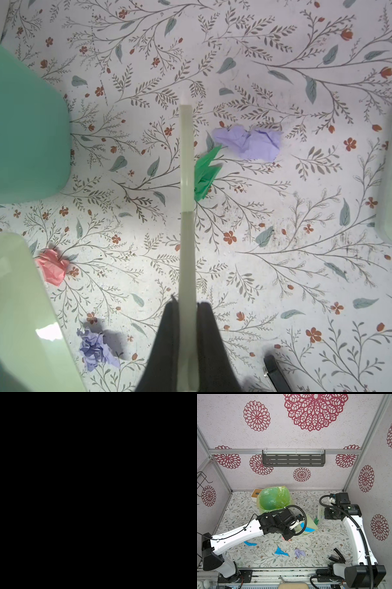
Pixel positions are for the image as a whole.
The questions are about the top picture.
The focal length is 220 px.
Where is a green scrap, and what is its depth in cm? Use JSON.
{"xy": [205, 177], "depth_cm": 32.7}
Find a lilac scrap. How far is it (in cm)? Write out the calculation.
Pixel: (251, 141)
Edges: (212, 139), (279, 147)
Span in the image = √((279 − 212)² + (147 − 139)²) = 67 px
Physical span ≈ 9.5 cm
Distance = focal length × physical span / span in the image = 220 × 9.5 / 67 = 31.2 cm
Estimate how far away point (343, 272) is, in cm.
29.5
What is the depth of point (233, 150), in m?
0.331
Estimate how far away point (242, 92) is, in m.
0.336
